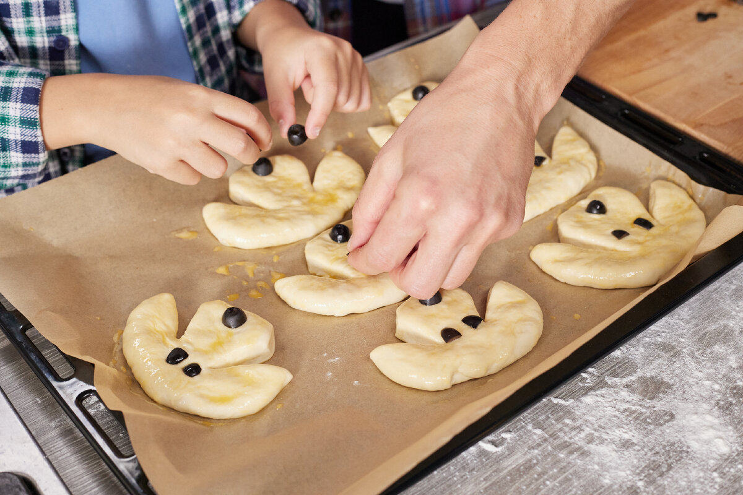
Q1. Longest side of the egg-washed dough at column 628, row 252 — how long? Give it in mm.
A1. Approx. 115 millimeters.

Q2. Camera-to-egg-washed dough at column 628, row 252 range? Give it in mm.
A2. Approx. 572 millimeters.

